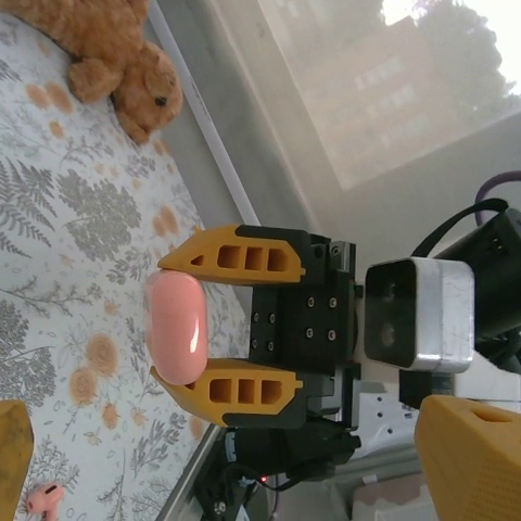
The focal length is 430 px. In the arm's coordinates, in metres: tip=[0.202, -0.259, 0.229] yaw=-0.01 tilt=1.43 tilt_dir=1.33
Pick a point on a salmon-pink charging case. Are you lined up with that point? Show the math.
Salmon-pink charging case: at (174, 295)
Where the gripper would land if lowered vertically: left of the picture
Offset right in the picture ~ 0.012 m
Offset up in the picture ~ 0.064 m
Picture right, in the arm's axes = (cos(yaw), sin(yaw)) = (cos(-0.01), sin(-0.01)) = (1.000, -0.010)
Picture up, in the arm's axes = (-sin(yaw), cos(yaw)) = (0.010, 1.000)
Move = offset right * picture right + offset up * picture up = 0.012 * (1.000, -0.010) + 0.064 * (0.010, 1.000) = (0.013, 0.064) m
Target = tip + move = (0.202, -0.259) + (0.013, 0.064) = (0.215, -0.195) m
Distance to move = sqrt(0.013**2 + 0.064**2) = 0.065 m
Lined up (within 0.02 m)? 0.065 >= 0.02, so no
